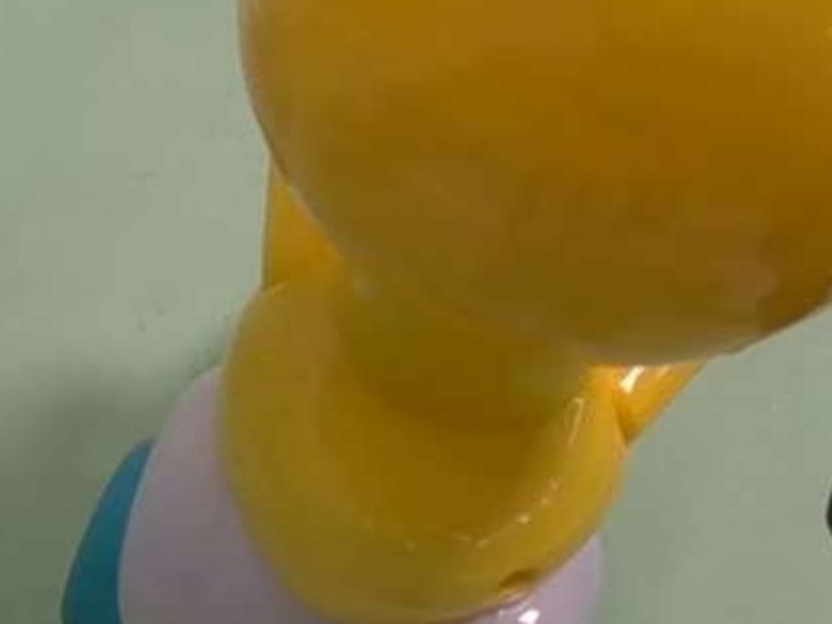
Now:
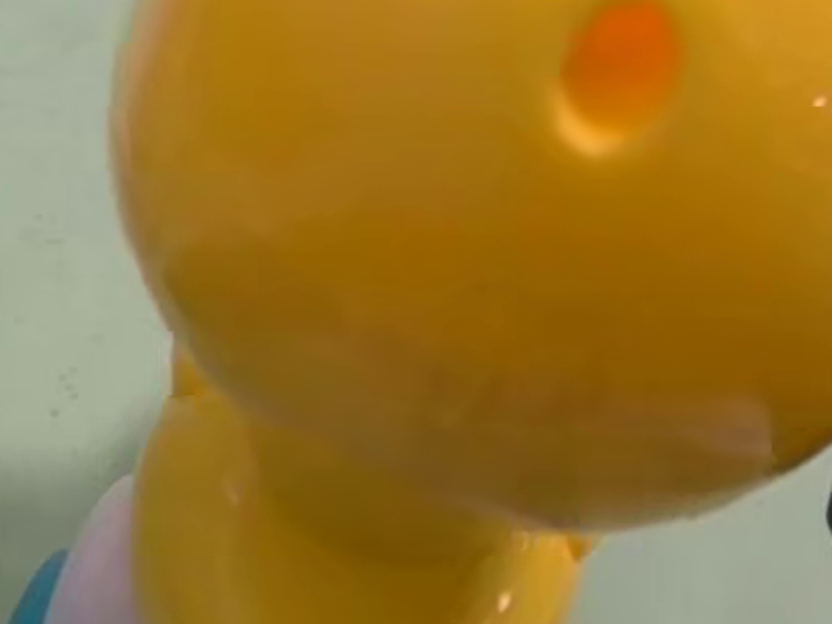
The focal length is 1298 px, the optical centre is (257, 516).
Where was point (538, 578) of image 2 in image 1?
[591, 455]
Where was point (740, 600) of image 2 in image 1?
[778, 527]
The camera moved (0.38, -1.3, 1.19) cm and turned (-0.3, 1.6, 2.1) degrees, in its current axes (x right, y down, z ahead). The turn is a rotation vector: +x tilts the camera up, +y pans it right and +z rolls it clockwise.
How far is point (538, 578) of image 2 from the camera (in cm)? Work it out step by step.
Same point in image 1: (591, 455)
Lens distortion: small
With the camera's turn undone = (591, 455) rotated by (0.3, -1.6, -2.1) degrees = (550, 437)
Shift in y = 437 - 578 = -141 px
Pixels from centre = 437 - 516 = -79 px
Depth = (focal length * move down - pixels from centre * move ahead) / shift = (1298 * (-1.3) - (-79) * 1.19) / (-141) = (-1687.4 - (-94.01)) / (-141) = -1593.39 / (-141) = 11.3 cm
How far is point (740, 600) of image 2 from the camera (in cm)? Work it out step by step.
Same point in image 1: (778, 527)
Lens distortion: small
With the camera's turn undone = (778, 527) rotated by (0.3, -1.6, -2.1) degrees = (736, 502)
Shift in y = 502 - 600 = -98 px
Pixels from centre = 502 - 516 = -14 px
Depth = (focal length * move down - pixels from centre * move ahead) / shift = (1298 * (-1.3) - (-14) * 1.19) / (-98) = (-1687.4 - (-16.66)) / (-98) = -1670.74 / (-98) = 17.0 cm
